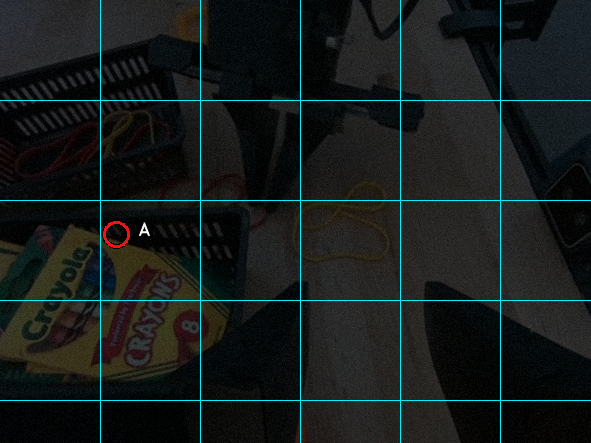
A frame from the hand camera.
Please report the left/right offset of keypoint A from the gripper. left 5.4 inches
